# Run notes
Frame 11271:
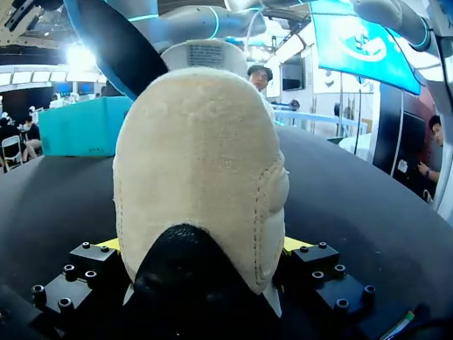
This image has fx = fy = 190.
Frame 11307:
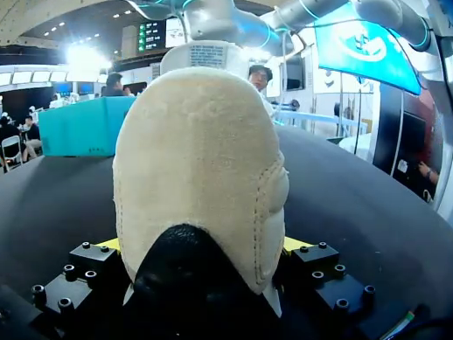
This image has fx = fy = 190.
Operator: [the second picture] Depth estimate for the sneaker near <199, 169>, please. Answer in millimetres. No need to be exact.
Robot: 52 mm.
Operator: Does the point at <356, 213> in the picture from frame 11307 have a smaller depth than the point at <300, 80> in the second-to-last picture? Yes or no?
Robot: Yes.
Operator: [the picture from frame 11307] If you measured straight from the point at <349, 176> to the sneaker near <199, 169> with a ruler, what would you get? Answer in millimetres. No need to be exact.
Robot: 349 mm.
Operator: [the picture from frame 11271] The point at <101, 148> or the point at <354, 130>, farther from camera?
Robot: The point at <354, 130>.
